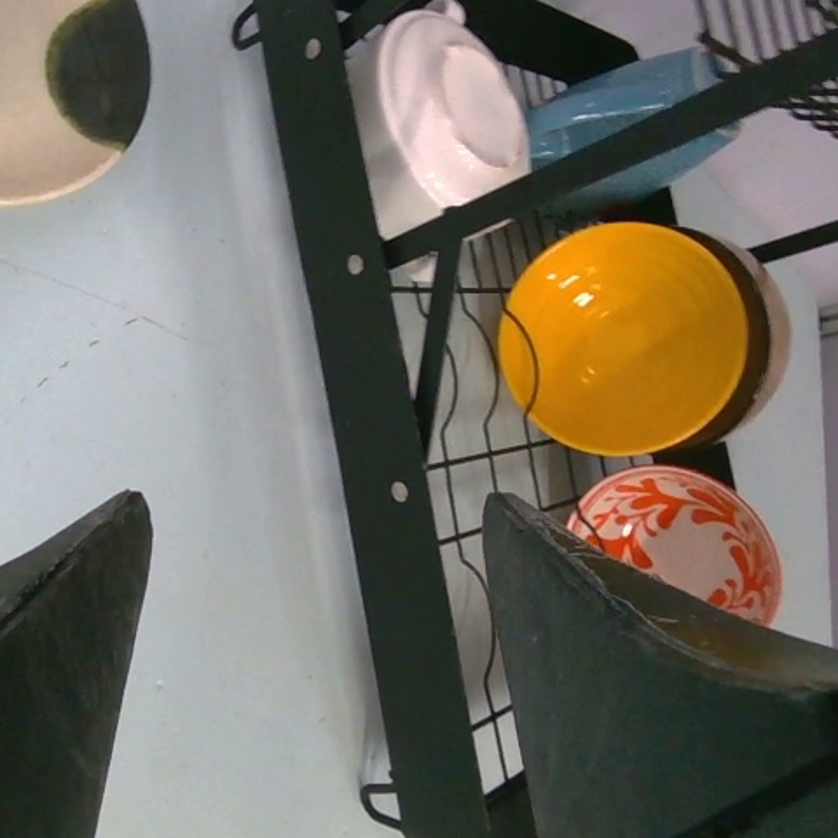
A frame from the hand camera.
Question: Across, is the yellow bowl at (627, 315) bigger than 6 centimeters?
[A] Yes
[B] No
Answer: [A] Yes

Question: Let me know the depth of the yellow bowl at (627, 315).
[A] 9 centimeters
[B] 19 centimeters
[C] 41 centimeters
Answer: [C] 41 centimeters

